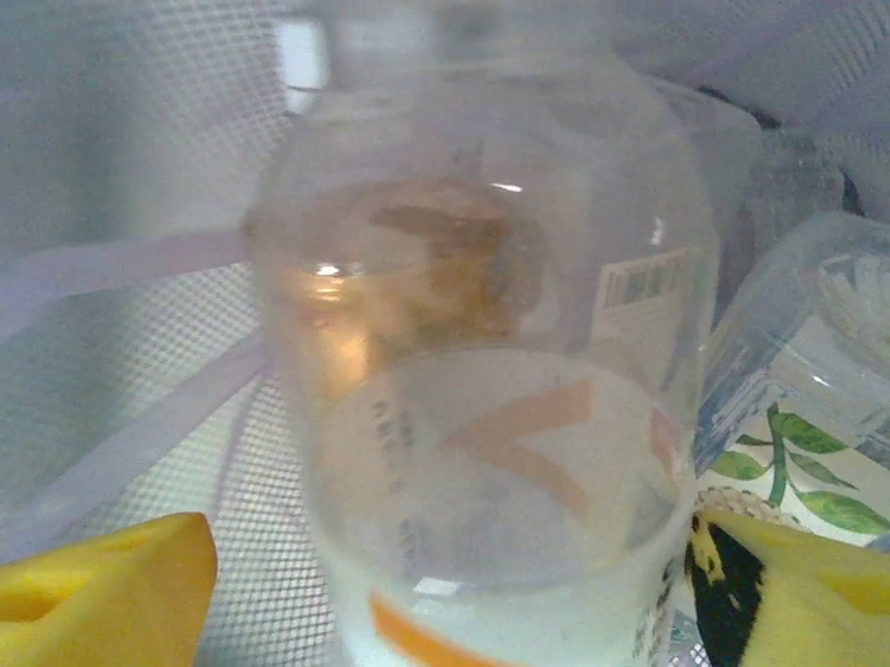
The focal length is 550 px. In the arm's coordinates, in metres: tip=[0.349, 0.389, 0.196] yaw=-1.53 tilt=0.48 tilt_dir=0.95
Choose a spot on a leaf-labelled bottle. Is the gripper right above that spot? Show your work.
Leaf-labelled bottle: at (793, 432)
Going straight down, the gripper lands at: (447, 541)
Error right in the picture ≈ 0.057 m
Error up in the picture ≈ 0.013 m
Picture right, in the arm's axes = (cos(yaw), sin(yaw)) = (cos(-1.53), sin(-1.53)) = (0.041, -0.999)
Picture up, in the arm's axes = (-sin(yaw), cos(yaw)) = (0.999, 0.041)
Move = error right × picture right + error up × picture up = 0.057 × (0.041, -0.999) + 0.013 × (0.999, 0.041) = (0.015, -0.056) m
Goal = tip + move = (0.349, 0.389) + (0.015, -0.056) = (0.364, 0.333) m
Length of the move = √(0.015² + (-0.056)²) = 0.058 m
Lined up (within 0.02 m)? 0.058 ≥ 0.02, so no
